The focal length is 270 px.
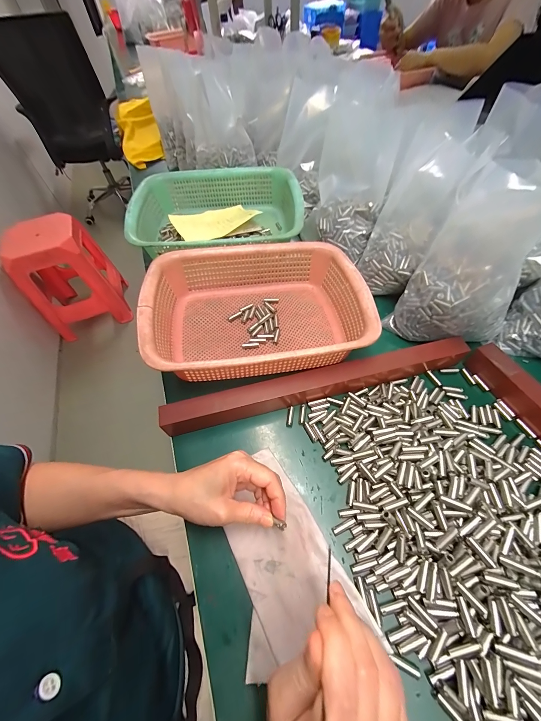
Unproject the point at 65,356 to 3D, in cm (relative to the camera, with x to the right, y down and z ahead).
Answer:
(-102.9, -1.8, 137.5)

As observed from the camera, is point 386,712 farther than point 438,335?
No

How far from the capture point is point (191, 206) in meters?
0.581

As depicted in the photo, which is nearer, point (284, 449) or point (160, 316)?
point (284, 449)

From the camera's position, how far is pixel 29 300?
47.65 inches

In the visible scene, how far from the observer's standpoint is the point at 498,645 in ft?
0.691

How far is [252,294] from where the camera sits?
47.4 centimetres

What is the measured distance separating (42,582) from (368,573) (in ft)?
0.840

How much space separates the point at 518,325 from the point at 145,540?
0.613 m

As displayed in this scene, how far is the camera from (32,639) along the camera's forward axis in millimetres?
150

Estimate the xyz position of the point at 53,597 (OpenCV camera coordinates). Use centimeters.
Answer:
(-13.7, 14.9, 17.2)

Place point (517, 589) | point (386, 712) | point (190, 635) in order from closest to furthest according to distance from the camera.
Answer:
point (386, 712), point (517, 589), point (190, 635)

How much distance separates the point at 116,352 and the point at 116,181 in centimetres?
134.6

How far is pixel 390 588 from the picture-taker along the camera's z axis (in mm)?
248

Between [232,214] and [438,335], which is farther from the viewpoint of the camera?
[232,214]

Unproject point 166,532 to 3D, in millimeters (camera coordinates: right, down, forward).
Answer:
(-153, 253, 401)

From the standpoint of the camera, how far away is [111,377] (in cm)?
145.8

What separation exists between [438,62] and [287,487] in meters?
1.412

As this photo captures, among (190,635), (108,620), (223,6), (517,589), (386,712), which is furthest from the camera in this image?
(223,6)

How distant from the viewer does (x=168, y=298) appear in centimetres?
41.3

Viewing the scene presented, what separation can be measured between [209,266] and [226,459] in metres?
0.301

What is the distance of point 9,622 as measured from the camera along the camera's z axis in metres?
0.148

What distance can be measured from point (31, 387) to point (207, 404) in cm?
153.8
